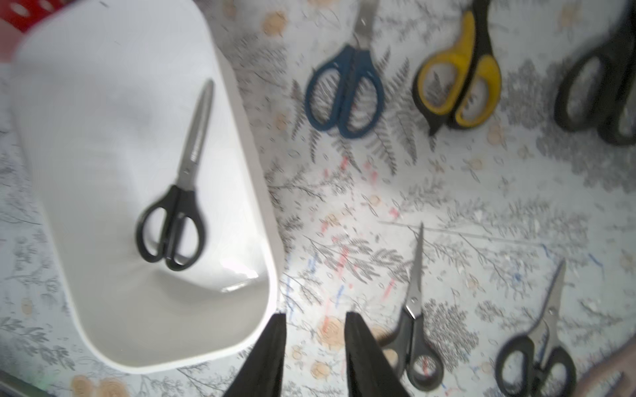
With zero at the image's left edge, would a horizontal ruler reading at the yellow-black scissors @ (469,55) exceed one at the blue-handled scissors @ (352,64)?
yes
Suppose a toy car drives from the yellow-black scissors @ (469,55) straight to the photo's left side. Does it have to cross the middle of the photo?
yes
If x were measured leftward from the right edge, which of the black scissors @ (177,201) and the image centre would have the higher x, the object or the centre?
the object
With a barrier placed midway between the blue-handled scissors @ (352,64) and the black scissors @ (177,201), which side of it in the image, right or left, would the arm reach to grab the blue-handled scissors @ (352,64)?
right
